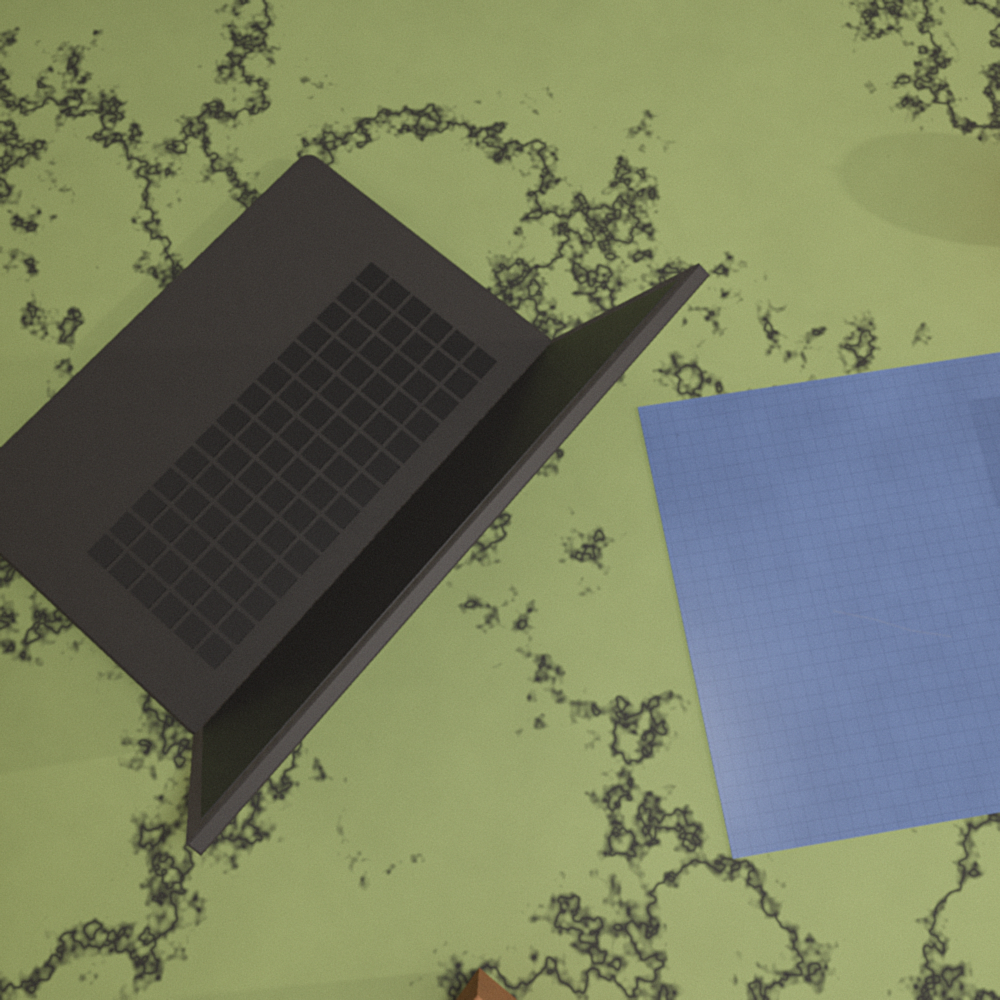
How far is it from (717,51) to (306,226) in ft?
1.081

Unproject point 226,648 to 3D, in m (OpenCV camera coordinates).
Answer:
(-0.166, 0.090, 0.606)

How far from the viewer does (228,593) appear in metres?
0.615

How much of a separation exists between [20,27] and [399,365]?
0.396 m

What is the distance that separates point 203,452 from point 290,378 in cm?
7.3

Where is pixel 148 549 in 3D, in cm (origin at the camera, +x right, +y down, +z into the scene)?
(-21.9, 3.1, 62.2)

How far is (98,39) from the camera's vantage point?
73.4cm

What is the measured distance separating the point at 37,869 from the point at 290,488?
0.876 feet

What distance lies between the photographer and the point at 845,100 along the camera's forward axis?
0.725 metres

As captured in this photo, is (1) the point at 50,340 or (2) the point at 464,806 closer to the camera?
(2) the point at 464,806

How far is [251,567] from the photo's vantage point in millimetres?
619

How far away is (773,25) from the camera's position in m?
0.741

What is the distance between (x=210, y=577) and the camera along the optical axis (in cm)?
61.7

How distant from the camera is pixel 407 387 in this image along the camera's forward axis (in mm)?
651

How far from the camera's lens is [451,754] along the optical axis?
0.603 meters

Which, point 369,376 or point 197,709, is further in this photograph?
point 369,376

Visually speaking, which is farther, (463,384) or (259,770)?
(463,384)
